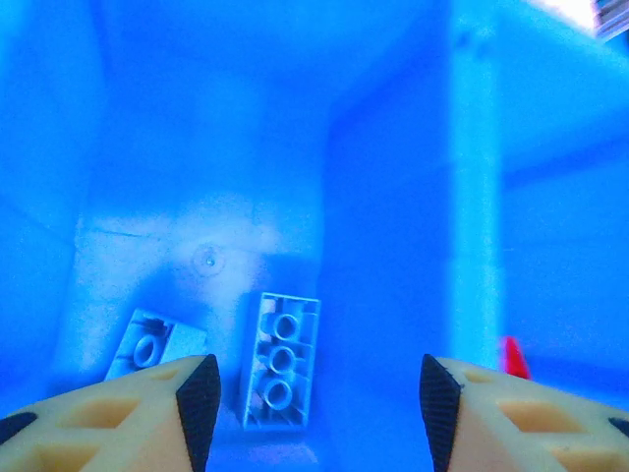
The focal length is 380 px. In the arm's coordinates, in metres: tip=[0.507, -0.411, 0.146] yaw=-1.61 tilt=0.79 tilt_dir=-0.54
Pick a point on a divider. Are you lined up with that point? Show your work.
Divider: pixel (472, 197)
Spot straight below the gripper: (221, 343)
Gap right in the image ~ 0.062 m
Gap up in the image ~ 0.055 m
Image right, in the arm's axes = (cos(yaw), sin(yaw)) = (cos(-1.61), sin(-1.61)) = (-0.039, -0.999)
Image up, in the arm's axes = (-sin(yaw), cos(yaw)) = (0.999, -0.039)
Move = gap right * image right + gap up * image up = 0.062 * (-0.039, -0.999) + 0.055 * (0.999, -0.039) = (0.053, -0.064) m
Target = tip + move = (0.507, -0.411) + (0.053, -0.064) = (0.560, -0.475) m
Length of the move = sqrt(0.053**2 + (-0.064)**2) = 0.083 m
Lined up (within 0.02 m)? 0.083 >= 0.02, so no
